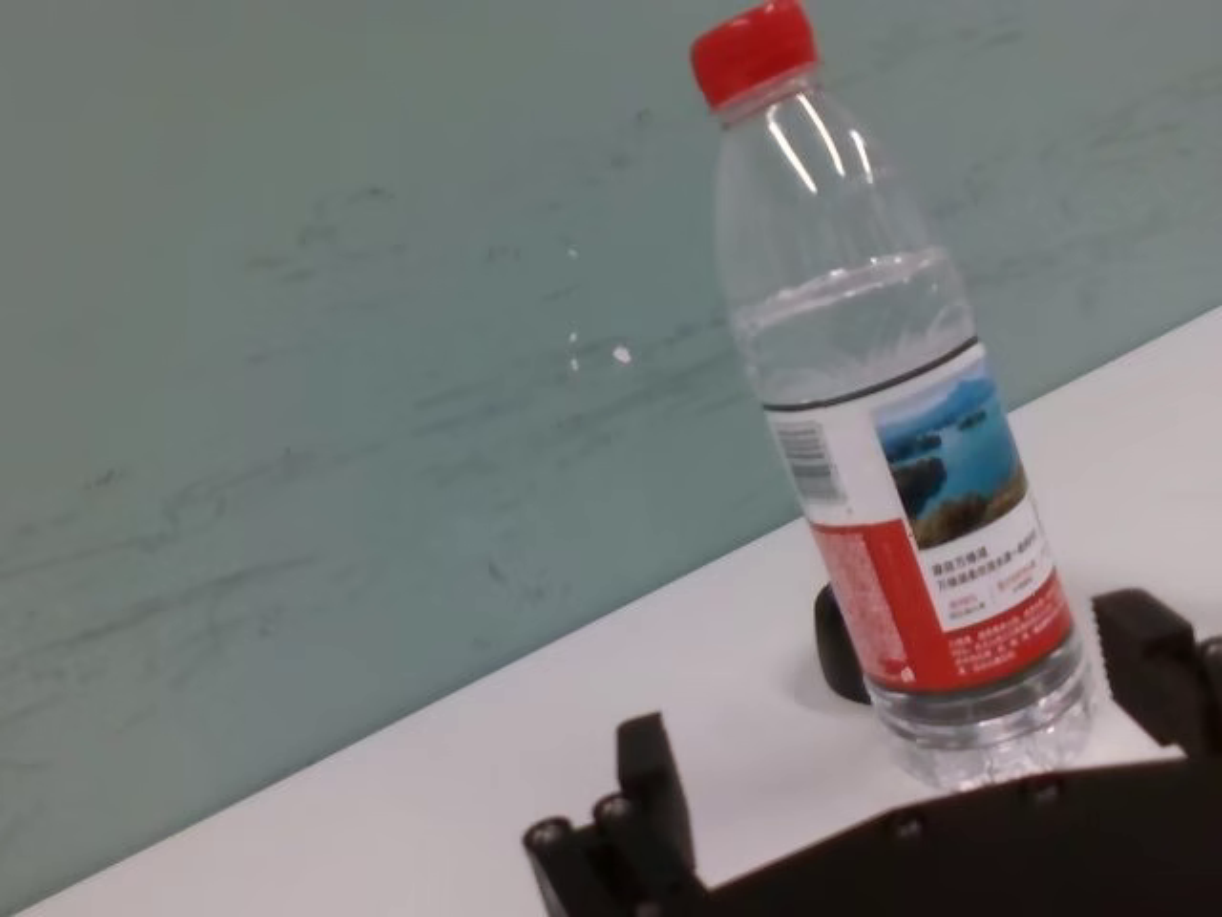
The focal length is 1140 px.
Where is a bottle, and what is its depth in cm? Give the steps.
Position in the image: (850, 314)
Edges: (773, 432), (984, 359)
Size in pixels = sqrt((984 - 773)^2 + (432 - 359)^2) = 223 px
Real size: about 6.0 cm
Depth = focal length * real size / size in pixels = 1140 * 6.0 / 223 = 30.7 cm
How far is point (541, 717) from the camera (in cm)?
51.1
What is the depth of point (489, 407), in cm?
57.9
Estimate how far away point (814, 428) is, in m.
0.312
